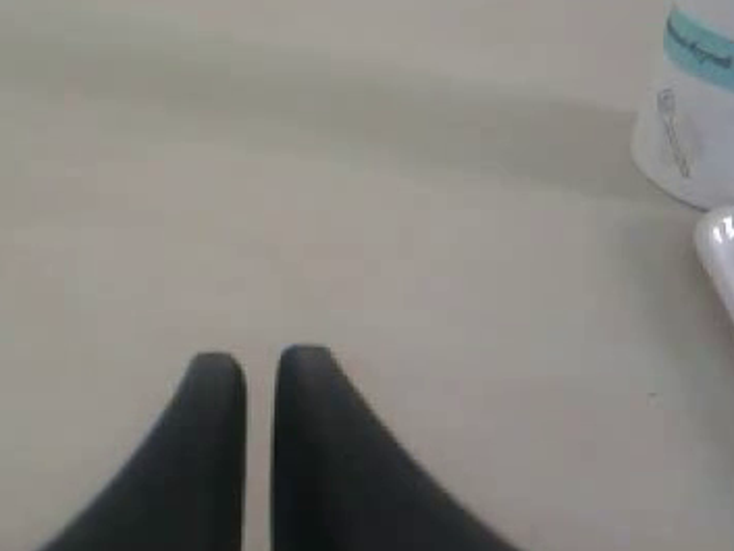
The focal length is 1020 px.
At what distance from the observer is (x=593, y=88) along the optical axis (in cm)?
52.5

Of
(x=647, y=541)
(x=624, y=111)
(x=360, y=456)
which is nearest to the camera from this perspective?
(x=360, y=456)

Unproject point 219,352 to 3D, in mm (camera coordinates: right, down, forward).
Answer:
(-49, 26, 342)

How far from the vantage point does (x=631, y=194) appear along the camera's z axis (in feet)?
1.489

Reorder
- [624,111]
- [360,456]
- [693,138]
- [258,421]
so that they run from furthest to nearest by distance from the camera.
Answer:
[624,111], [693,138], [258,421], [360,456]

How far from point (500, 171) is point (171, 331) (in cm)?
17.6

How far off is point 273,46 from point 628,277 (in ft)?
0.717

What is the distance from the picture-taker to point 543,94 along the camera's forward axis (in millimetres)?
514

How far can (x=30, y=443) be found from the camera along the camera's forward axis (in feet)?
0.993

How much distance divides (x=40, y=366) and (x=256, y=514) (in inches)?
8.96

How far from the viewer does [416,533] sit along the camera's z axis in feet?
0.260

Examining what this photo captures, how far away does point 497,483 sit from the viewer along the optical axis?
1.048 feet

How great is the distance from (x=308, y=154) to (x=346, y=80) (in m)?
0.073

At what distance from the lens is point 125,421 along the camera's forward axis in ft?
1.034

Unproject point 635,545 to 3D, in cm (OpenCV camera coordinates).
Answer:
(7.5, 7.6, 31.0)

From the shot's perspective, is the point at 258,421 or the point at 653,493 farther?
the point at 653,493

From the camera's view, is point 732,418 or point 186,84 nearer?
point 732,418

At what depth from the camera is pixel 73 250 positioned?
373 millimetres

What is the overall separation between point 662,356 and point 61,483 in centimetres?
20.9

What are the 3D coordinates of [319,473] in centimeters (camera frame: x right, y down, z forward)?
(-0.4, 1.7, 8.9)

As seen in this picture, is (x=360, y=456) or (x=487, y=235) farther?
(x=487, y=235)

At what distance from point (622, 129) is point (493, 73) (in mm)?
71

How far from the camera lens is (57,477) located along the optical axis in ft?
0.969
